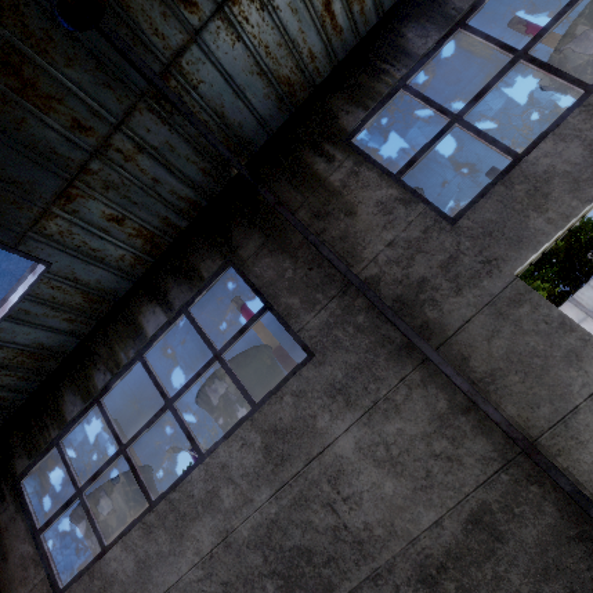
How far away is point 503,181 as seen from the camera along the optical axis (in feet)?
18.8

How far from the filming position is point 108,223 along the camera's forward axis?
245 inches

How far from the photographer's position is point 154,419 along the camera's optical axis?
6762mm

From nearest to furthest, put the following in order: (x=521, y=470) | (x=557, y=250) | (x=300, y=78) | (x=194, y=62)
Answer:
(x=521, y=470), (x=194, y=62), (x=300, y=78), (x=557, y=250)

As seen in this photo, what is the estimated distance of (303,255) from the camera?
21.1 ft

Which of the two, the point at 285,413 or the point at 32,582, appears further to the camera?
the point at 32,582

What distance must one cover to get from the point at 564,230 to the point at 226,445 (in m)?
5.07

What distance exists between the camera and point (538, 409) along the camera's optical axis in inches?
203

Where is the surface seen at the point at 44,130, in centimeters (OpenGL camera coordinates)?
(-296, 195, -481)

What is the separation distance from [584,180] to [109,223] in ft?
20.0

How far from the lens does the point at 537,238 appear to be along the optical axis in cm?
550

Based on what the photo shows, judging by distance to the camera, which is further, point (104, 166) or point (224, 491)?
point (224, 491)

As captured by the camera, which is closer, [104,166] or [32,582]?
[104,166]

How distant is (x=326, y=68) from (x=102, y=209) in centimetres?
404

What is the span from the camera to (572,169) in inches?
218

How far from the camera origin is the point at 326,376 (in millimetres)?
5960

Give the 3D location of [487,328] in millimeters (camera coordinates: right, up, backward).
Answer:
(2176, -359, -5470)

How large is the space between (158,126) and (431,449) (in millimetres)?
5293

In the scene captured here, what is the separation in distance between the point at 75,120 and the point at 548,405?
6.23m

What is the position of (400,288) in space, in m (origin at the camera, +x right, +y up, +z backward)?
(1.29, 0.12, -5.89)

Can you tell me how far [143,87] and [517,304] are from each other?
516cm

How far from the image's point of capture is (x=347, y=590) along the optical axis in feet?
17.6

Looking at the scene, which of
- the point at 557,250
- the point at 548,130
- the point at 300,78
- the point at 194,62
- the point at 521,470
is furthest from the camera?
the point at 557,250
